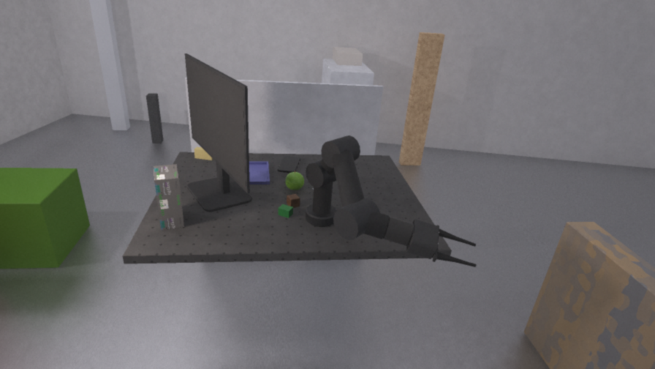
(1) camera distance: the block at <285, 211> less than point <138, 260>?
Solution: No
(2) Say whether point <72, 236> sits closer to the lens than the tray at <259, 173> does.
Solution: No
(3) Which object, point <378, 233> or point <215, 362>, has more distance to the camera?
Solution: point <215, 362>
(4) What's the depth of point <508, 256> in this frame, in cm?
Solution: 259
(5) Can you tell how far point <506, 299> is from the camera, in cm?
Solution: 222
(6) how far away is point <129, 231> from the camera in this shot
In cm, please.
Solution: 256
